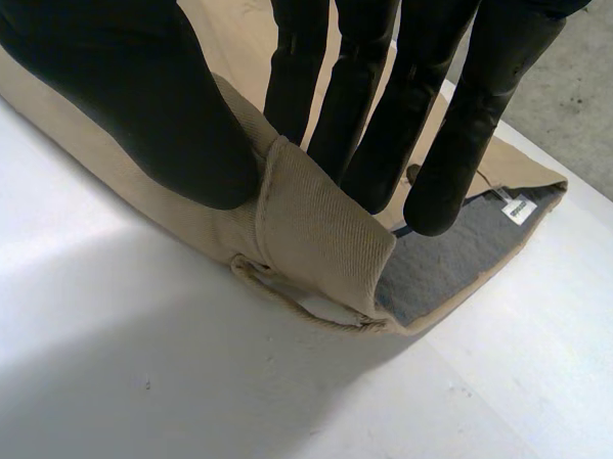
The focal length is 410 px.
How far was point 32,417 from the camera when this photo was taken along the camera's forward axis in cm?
9.7

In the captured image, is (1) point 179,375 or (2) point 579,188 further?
(2) point 579,188

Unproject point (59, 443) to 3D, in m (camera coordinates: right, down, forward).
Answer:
(-0.058, 0.051, 0.095)

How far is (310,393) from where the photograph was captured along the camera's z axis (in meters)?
0.128

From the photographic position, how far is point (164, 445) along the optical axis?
0.103 metres

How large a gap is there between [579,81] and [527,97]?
66 millimetres

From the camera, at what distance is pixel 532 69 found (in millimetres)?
580

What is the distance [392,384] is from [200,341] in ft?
0.229

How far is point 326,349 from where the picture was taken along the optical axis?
0.465ft

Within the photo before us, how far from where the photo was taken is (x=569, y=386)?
0.611 ft

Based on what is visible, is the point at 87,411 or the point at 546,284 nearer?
the point at 87,411

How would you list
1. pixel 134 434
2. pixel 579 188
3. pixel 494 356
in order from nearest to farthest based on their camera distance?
pixel 134 434 → pixel 494 356 → pixel 579 188

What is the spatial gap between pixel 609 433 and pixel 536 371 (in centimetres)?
3.9

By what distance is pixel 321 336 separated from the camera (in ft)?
0.473

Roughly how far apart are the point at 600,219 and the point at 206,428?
1.581 ft

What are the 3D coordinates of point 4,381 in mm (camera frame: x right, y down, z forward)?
(-75, 38, 100)

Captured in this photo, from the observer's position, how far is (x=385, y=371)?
147mm

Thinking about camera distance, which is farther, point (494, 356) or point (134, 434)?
point (494, 356)

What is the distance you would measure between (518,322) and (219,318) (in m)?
0.155

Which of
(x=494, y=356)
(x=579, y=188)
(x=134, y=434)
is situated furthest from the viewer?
(x=579, y=188)

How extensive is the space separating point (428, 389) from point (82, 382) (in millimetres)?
115

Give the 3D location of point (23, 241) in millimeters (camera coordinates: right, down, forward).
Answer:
(-88, 4, 124)

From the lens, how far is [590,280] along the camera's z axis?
0.932ft
